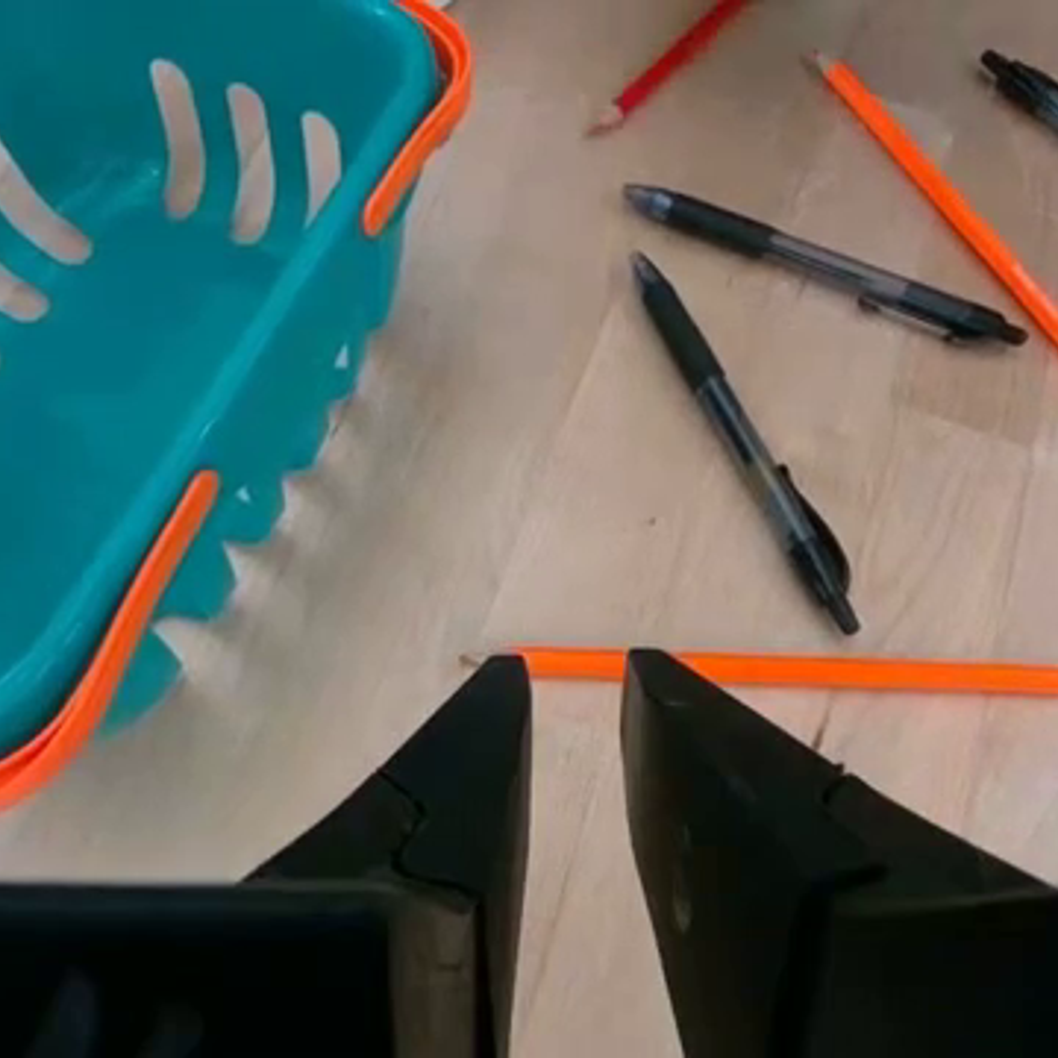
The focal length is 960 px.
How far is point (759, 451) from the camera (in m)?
0.291
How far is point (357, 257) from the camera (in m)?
0.218
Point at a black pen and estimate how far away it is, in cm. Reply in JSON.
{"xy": [806, 539], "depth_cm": 27.9}
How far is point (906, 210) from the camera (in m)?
0.333
